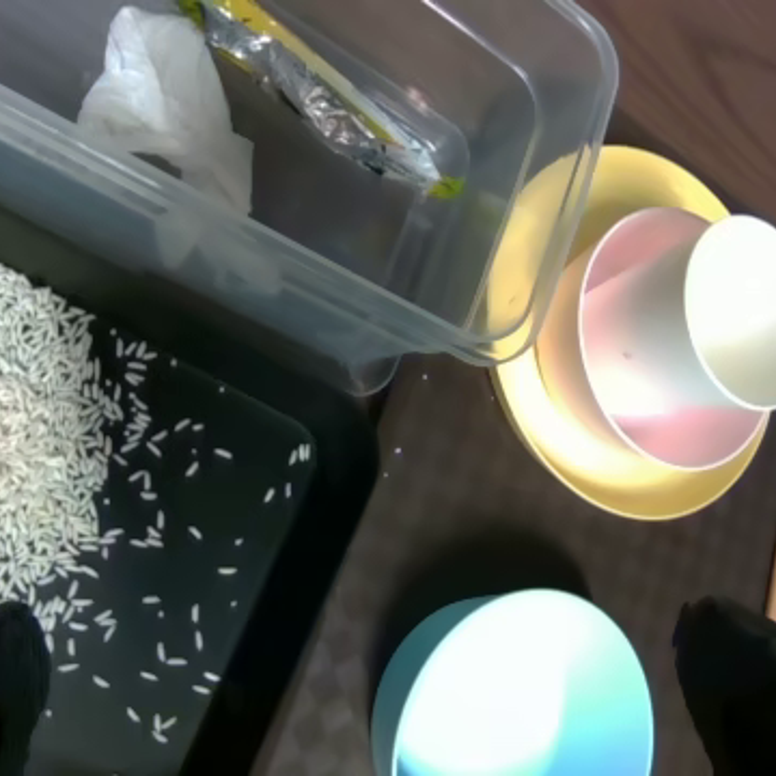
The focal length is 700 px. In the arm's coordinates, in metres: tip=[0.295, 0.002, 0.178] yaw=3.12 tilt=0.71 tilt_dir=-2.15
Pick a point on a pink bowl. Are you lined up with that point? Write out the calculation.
Pink bowl: at (690, 438)
Spot straight below the gripper: (150, 537)
Error right in the picture ≈ 0.225 m
Error up in the picture ≈ 0.042 m
Picture right, in the arm's axes = (cos(yaw), sin(yaw)) = (cos(3.12), sin(3.12)) = (-1.000, 0.022)
Picture up, in the arm's axes = (-sin(yaw), cos(yaw)) = (-0.022, -1.000)
Move = error right · picture right + error up · picture up = 0.225 · (-1.000, 0.022) + 0.042 · (-0.022, -1.000) = (-0.226, -0.037) m
Target = tip + move = (0.295, 0.002) + (-0.226, -0.037) = (0.069, -0.035) m
Distance to move = √((-0.226)² + (-0.037)²) = 0.229 m
Lined up (within 0.02 m)? 0.229 ≥ 0.02, so no
